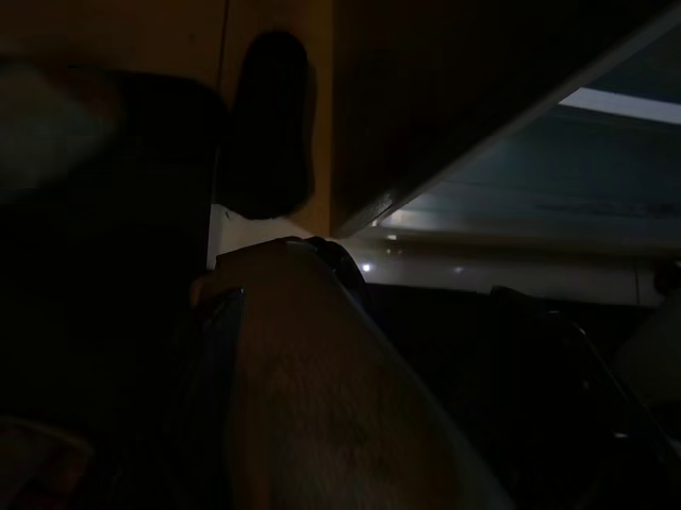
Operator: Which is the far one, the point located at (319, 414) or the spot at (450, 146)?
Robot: The more distant is the spot at (450, 146).
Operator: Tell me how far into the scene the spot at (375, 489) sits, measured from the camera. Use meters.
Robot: 0.084 m.
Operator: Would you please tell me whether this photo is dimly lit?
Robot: Yes, it is.
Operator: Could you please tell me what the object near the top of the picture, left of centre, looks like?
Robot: It looks like a dark, elongated object with rounded ends, though it's too dim to say exactly what it is.
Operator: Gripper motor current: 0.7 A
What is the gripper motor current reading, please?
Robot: It is 0.7 A.
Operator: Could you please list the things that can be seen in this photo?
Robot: In view are a dark rounded oblong object, a large brownish shape at the bottom, a dark panel-like shape on the left, a pale blurry patch at the upper left, a brown surface, and a pale strip with small glints of light.
